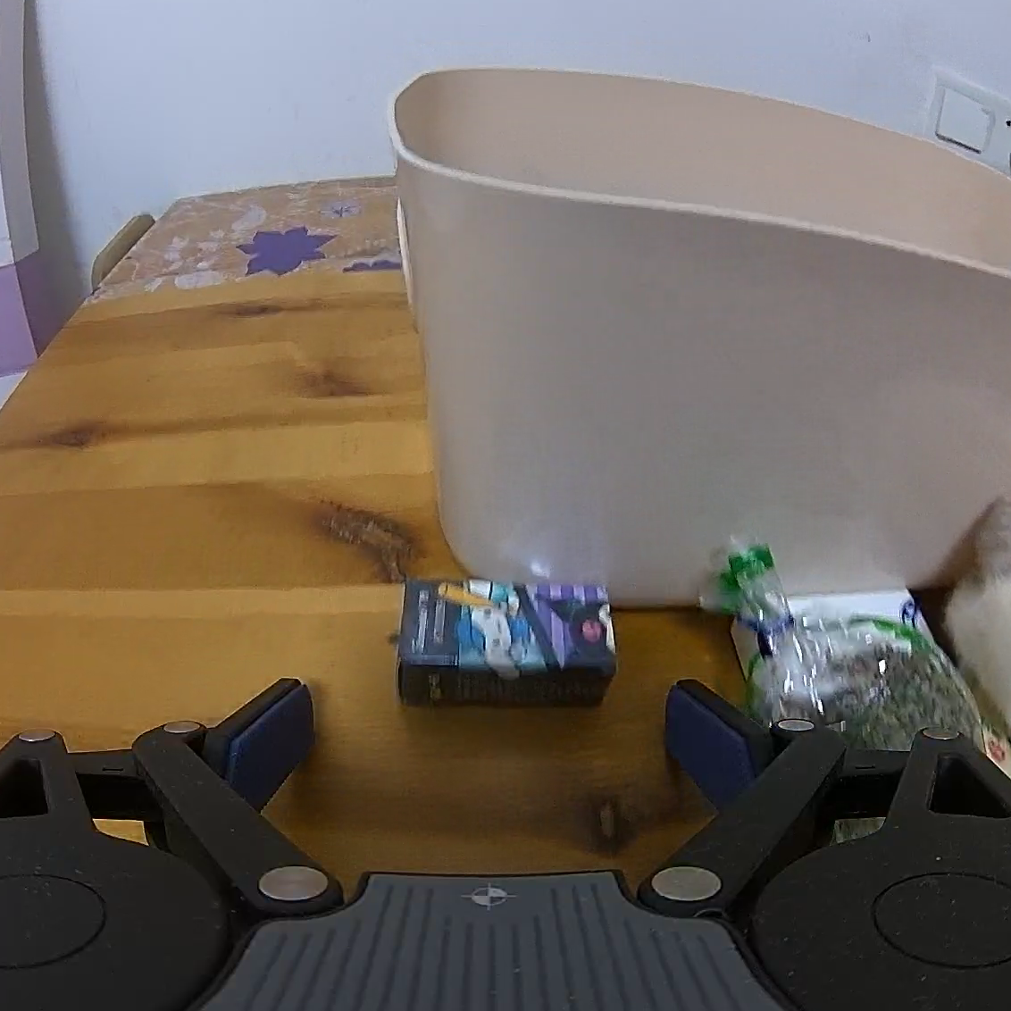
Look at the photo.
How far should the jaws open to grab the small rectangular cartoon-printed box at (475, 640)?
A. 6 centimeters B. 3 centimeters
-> B
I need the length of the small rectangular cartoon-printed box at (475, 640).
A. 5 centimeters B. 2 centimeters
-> A
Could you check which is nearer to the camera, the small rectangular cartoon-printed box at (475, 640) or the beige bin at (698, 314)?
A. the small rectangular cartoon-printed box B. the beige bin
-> B
